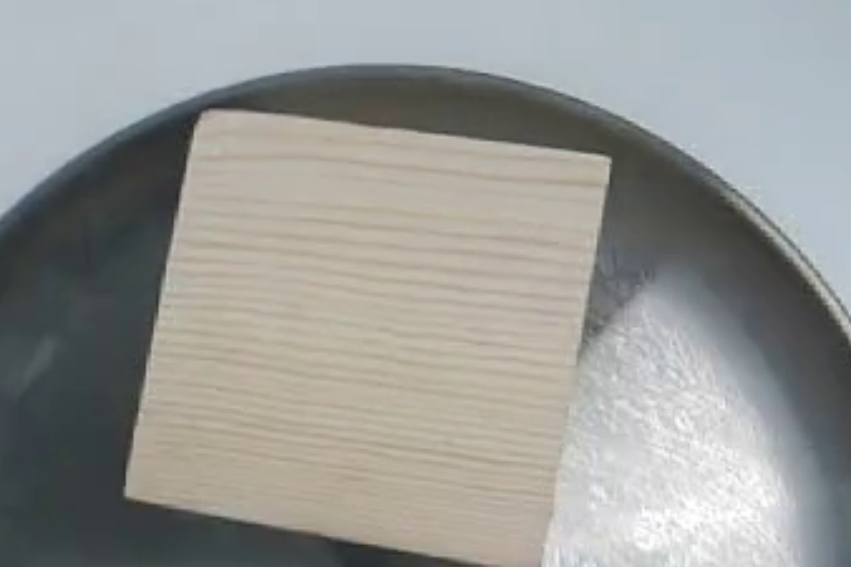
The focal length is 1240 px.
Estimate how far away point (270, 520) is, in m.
0.233
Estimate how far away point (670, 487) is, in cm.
30.0
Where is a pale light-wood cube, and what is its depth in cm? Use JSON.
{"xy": [358, 379], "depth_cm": 23.2}
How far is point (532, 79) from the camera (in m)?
0.314
